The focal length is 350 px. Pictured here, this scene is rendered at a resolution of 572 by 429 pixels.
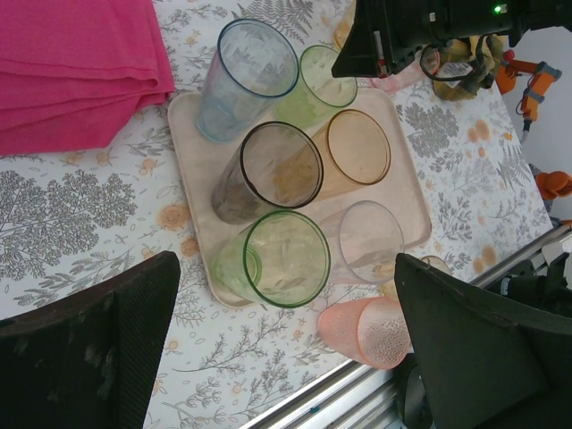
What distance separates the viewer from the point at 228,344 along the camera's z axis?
15.72 inches

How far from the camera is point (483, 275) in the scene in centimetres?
62.6

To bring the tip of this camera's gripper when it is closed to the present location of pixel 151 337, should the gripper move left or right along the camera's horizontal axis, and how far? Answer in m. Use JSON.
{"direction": "left", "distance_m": 0.046}

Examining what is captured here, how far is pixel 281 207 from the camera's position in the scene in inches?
11.93

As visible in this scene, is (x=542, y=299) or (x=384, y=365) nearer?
(x=384, y=365)

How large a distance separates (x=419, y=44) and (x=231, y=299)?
1.126 feet

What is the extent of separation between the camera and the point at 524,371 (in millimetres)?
68

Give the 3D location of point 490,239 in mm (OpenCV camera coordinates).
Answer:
(393, 45, 657)

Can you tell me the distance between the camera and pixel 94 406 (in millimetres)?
85

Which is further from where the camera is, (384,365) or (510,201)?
(510,201)

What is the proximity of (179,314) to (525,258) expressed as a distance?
67.0cm

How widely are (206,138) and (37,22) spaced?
20.1cm

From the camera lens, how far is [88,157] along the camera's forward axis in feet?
1.23

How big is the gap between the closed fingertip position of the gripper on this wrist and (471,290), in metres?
0.07

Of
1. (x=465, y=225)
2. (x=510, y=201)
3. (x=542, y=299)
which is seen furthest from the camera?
(x=510, y=201)

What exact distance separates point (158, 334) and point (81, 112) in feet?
1.05

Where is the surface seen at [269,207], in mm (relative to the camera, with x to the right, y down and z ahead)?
(-11, -6, 304)

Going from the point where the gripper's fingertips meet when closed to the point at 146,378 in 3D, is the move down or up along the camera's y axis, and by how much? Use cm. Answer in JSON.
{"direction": "down", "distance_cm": 3.5}

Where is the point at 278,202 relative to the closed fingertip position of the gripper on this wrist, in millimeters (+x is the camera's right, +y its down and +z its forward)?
(-6, -33, 248)

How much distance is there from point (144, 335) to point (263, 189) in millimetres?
335

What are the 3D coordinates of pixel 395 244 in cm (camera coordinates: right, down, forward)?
(11.7, 3.0, 36.1)

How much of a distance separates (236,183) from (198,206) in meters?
0.12

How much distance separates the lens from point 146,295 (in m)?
0.11

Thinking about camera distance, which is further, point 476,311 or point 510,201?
point 510,201

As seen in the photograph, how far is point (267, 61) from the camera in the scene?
35.8cm

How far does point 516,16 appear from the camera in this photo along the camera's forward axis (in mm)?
288

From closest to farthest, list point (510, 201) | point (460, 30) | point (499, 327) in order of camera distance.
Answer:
1. point (499, 327)
2. point (460, 30)
3. point (510, 201)
